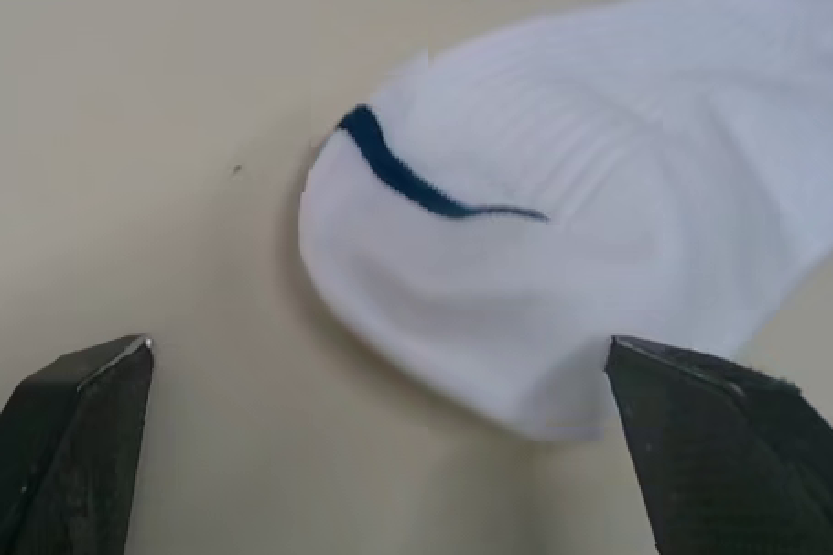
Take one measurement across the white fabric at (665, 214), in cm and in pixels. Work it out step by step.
True span ≈ 7.9 cm
Endpoints: (548, 19), (742, 343)
Apparent span = sqrt((742 - 548)^2 + (343 - 19)^2) = 378 px
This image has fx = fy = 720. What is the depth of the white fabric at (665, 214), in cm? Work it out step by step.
Depth = focal length * true span / apparent span = 720 * 7.9 / 378 = 15.0 cm
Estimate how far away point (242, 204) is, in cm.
13.0
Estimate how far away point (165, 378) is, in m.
0.112
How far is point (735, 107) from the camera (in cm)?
17.2
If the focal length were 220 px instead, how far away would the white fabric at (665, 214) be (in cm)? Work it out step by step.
Depth = focal length * true span / apparent span = 220 * 7.9 / 378 = 4.6 cm
